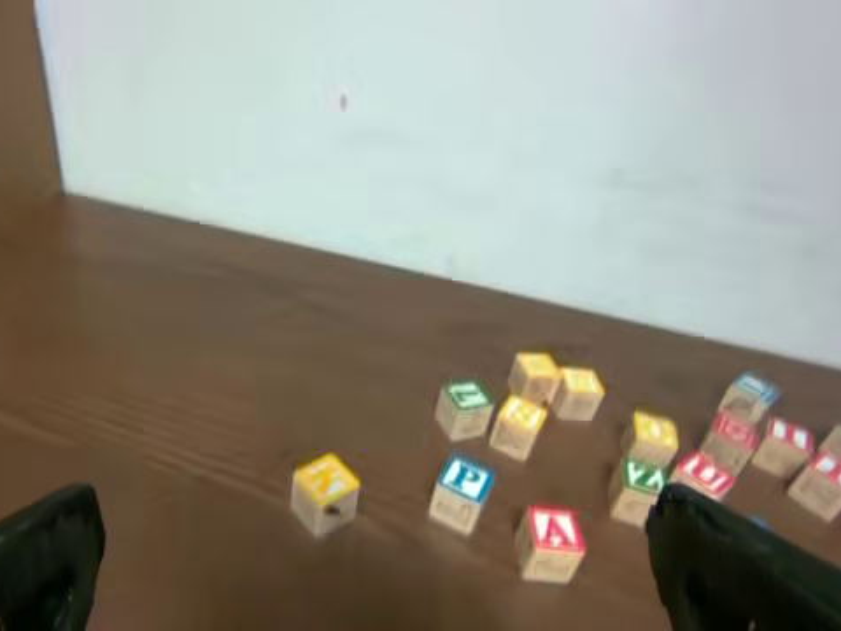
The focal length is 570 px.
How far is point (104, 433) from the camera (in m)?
0.386
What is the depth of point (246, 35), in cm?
57.0
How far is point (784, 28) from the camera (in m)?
0.461
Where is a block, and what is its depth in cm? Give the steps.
Location: (554, 540)
Endpoints: (547, 583), (555, 509)
Size in pixels = √((555 − 547)² + (583 − 509)²) = 74 px
Actual size ≈ 4.2 cm
Distance = focal length × actual size ÷ size in pixels = 570 × 4.2 ÷ 74 = 32.4 cm
